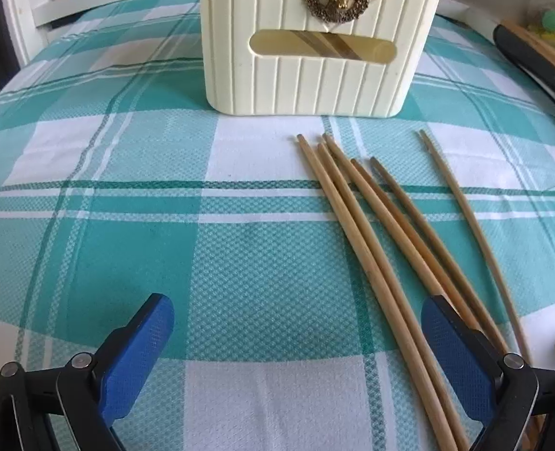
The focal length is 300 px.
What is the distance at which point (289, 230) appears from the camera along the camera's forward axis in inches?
5.95

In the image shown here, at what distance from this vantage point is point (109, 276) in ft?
0.427

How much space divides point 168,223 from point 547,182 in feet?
1.027

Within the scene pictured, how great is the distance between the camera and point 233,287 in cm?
13.3

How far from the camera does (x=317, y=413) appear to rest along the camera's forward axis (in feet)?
0.335

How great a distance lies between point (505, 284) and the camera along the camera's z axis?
0.427 ft

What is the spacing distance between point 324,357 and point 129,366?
0.077m

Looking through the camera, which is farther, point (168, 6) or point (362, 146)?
point (168, 6)

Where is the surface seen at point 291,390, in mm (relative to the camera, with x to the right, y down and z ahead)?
(5, 67, 108)

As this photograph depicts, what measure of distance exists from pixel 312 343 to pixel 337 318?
1.6 cm

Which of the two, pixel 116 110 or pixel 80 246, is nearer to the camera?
pixel 80 246

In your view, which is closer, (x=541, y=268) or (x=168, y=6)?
(x=541, y=268)

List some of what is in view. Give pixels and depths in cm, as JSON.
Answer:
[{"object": "tabletop", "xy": [105, 230], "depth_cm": 14.4}, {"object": "cream ribbed utensil holder", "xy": [322, 32], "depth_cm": 15.2}]

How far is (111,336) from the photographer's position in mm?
81

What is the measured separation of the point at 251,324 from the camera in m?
0.124

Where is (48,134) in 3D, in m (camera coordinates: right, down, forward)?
(-0.195, -0.073, 0.188)

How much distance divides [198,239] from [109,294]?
0.054 meters

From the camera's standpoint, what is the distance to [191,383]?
0.107 meters
